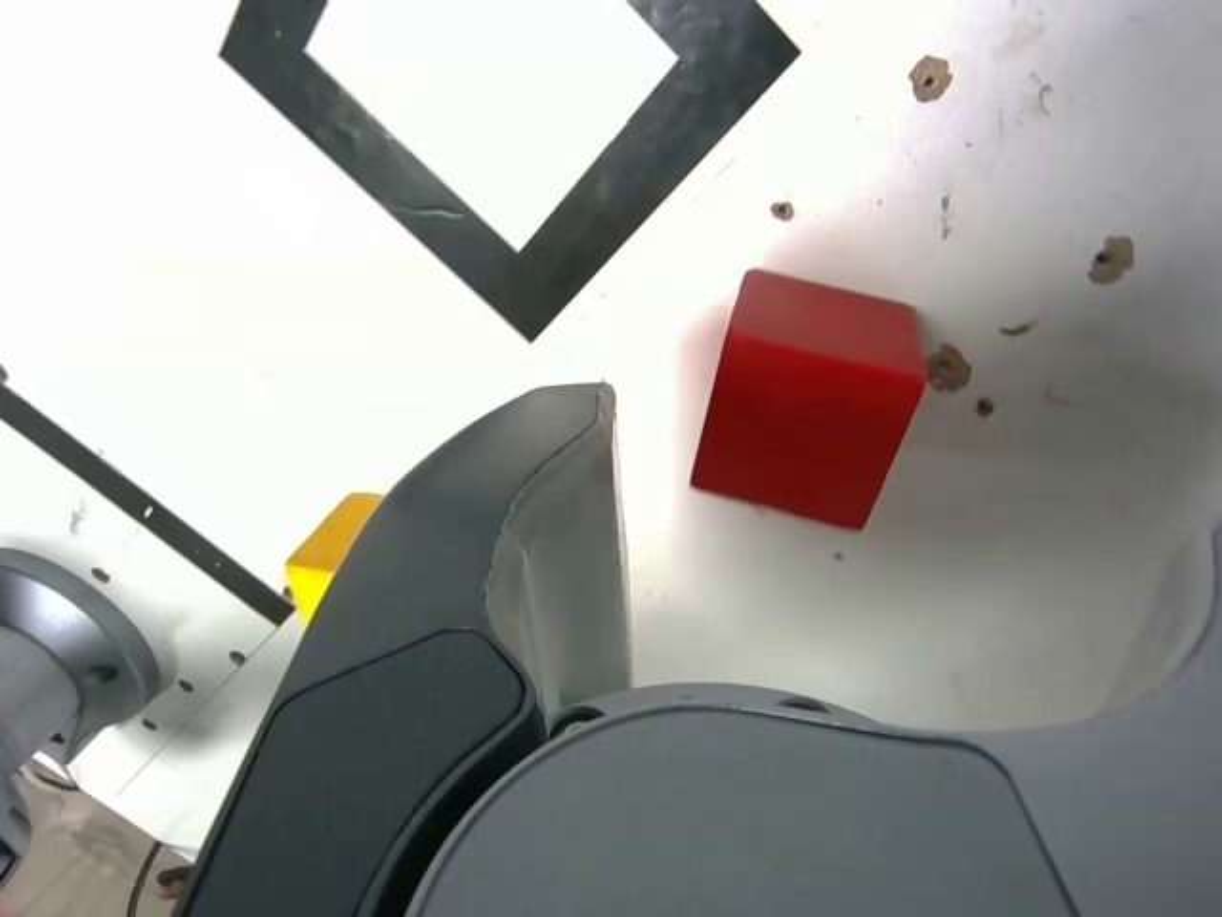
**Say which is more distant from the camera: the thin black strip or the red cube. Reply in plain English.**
Between the thin black strip and the red cube, the more distant from the lens is the thin black strip.

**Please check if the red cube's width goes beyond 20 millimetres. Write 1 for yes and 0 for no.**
1

